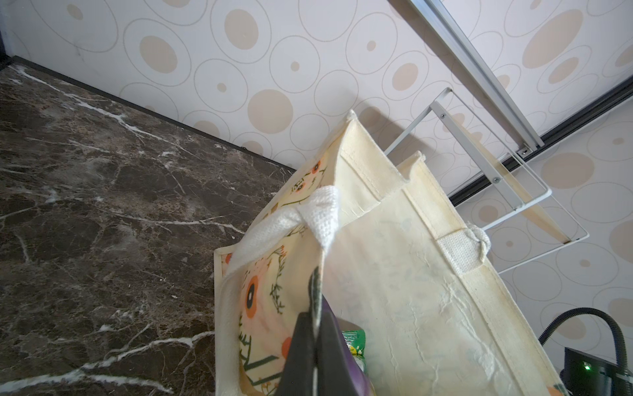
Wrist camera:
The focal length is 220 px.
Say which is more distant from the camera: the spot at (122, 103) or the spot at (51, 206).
The spot at (122, 103) is deeper.
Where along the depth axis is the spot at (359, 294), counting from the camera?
Depth: 11.7 inches.
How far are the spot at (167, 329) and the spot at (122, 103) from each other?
They're about 15.4 inches apart.
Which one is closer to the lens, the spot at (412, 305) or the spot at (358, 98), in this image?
The nearer one is the spot at (412, 305).
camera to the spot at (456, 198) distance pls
About 34.0 inches.
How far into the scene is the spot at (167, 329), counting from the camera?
The camera is 10.8 inches from the spot at (167, 329).
